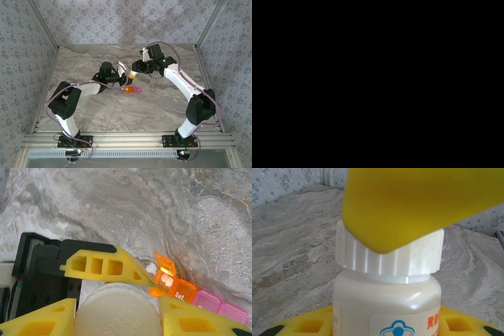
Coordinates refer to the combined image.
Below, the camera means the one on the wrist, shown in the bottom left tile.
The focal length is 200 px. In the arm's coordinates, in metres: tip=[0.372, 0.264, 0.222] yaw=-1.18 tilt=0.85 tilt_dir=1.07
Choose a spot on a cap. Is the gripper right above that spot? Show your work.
Cap: at (118, 326)
Where the gripper would land: (116, 307)
Gap right in the image: about 0.010 m
Gap up in the image: about -0.004 m
Image right, in the arm's axes = (cos(yaw), sin(yaw)) = (cos(-1.18), sin(-1.18)) = (0.381, -0.925)
Image up, in the arm's axes = (-sin(yaw), cos(yaw)) = (0.925, 0.381)
Move = gap right * image right + gap up * image up = 0.010 * (0.381, -0.925) + (-0.004) * (0.925, 0.381) = (0.000, -0.011) m
Goal = tip + move = (0.372, 0.264) + (0.000, -0.011) = (0.372, 0.253) m
Distance to move = sqrt(0.000^2 + (-0.011)^2) = 0.011 m
Lined up (within 0.02 m)? 0.011 < 0.02, so yes
